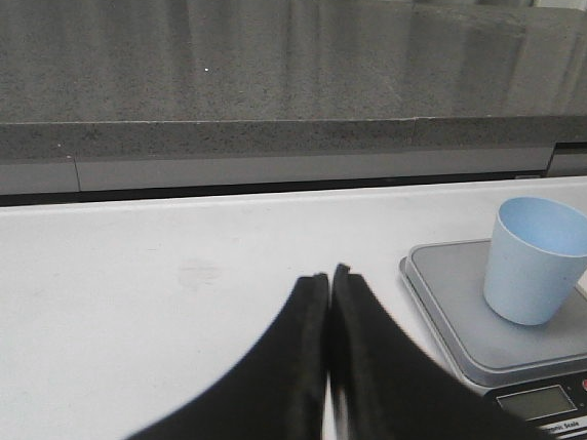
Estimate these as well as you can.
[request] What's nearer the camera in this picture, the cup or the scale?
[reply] The cup.
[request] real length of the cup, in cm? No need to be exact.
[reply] Roughly 10 centimetres.
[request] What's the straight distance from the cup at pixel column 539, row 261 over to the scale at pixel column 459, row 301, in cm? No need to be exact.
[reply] Roughly 9 centimetres.
